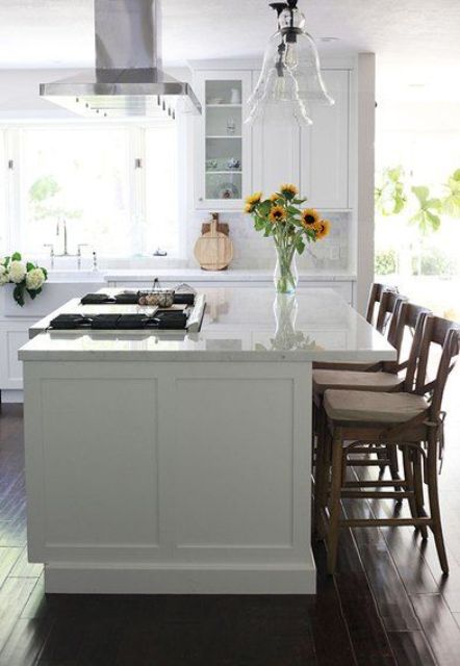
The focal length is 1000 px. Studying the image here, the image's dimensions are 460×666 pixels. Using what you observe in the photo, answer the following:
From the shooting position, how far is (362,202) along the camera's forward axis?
7340 millimetres

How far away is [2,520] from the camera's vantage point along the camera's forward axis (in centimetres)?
451

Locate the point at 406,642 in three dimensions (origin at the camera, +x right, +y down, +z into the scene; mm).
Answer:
(572, 1004, 3234)

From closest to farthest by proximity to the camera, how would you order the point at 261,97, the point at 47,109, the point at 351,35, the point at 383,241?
the point at 261,97
the point at 351,35
the point at 47,109
the point at 383,241

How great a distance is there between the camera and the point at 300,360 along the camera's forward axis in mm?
3512

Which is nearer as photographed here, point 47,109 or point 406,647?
point 406,647

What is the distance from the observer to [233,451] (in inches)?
142

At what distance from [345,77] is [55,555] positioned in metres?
4.75

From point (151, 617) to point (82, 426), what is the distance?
0.72 m

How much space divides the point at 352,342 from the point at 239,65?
13.7 feet

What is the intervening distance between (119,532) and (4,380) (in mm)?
3742

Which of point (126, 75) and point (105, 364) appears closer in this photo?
point (105, 364)

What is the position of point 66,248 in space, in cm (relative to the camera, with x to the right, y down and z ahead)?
(-133, -69, 811)

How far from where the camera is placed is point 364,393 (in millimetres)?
4105

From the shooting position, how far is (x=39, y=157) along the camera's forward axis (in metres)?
8.20

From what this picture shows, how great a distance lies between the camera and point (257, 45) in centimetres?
676

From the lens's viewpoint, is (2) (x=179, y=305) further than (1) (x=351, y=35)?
No

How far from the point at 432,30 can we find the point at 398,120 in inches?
176

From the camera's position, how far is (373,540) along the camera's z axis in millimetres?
4215

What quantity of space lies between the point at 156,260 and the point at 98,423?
4.50m

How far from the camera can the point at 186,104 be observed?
4.84 metres

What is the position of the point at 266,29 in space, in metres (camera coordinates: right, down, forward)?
(0.23, -1.89, 6.21)

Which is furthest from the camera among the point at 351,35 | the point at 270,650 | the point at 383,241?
the point at 383,241
